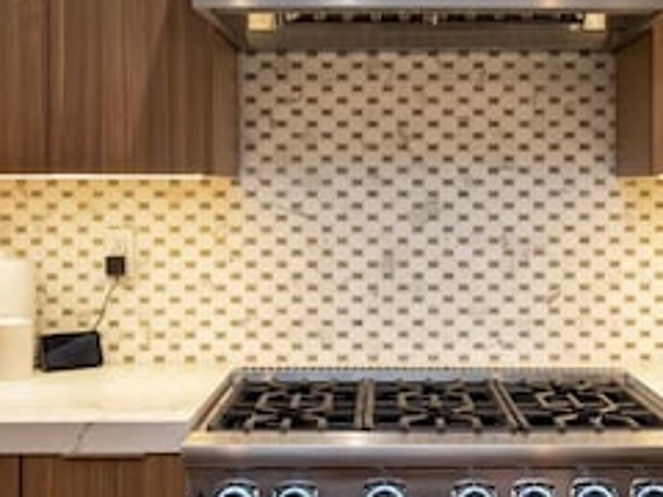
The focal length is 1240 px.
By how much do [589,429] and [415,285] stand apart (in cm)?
77

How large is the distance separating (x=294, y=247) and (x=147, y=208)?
0.35 meters

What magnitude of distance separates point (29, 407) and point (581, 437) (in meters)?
1.03

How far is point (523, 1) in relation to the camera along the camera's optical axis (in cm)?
229

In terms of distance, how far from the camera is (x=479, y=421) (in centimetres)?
231

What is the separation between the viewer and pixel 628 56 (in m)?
2.73

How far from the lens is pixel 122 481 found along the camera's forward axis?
227 cm

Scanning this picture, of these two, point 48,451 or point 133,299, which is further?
point 133,299

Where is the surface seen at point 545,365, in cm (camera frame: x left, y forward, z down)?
(-50, 288, 27)

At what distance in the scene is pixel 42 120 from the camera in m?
2.55

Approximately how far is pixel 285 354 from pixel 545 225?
0.68 m

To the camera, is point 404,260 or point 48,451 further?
point 404,260

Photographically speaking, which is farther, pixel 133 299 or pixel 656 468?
pixel 133 299

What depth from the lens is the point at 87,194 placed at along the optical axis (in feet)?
9.60

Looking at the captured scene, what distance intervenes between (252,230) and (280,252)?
83 millimetres

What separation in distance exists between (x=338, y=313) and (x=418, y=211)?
30cm

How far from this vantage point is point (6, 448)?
88.9 inches

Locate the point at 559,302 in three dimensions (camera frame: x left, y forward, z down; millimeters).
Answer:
(-535, 2891, 126)

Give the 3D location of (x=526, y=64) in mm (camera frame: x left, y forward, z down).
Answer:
(-457, 2870, -430)

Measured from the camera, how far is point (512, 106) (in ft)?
9.44

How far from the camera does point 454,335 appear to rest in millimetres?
2902
